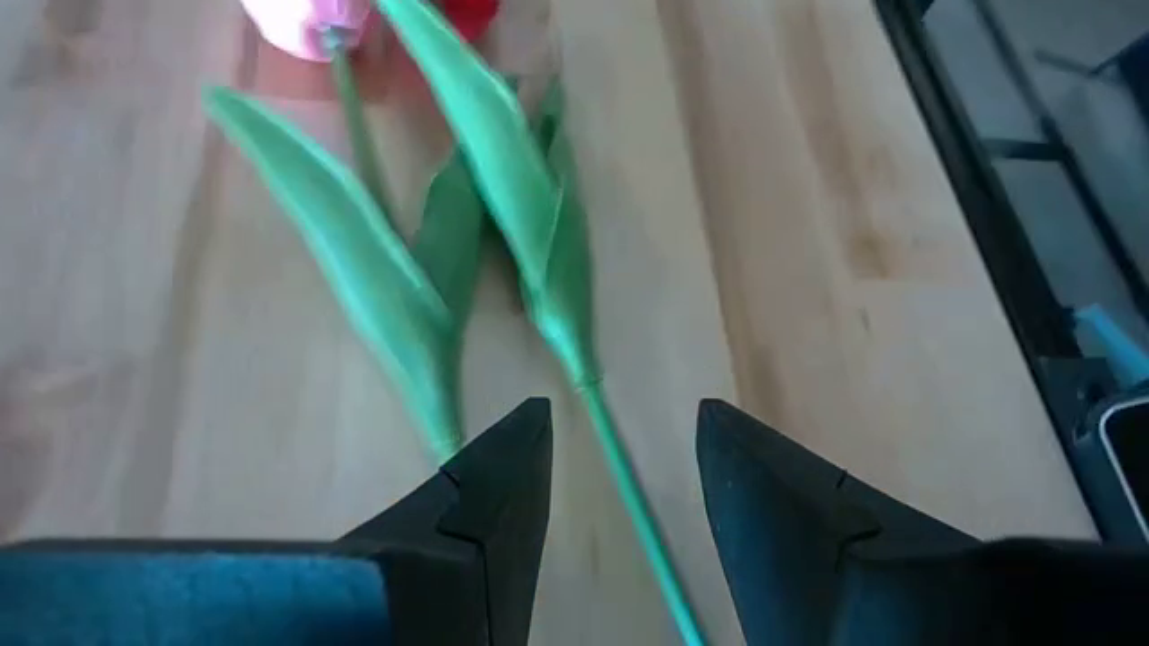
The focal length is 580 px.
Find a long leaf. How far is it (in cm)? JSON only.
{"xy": [404, 322], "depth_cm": 12.1}
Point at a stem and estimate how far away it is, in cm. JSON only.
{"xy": [620, 465], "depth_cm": 12.9}
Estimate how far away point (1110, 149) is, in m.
1.701
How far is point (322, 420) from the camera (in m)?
0.122
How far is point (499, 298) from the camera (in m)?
0.142
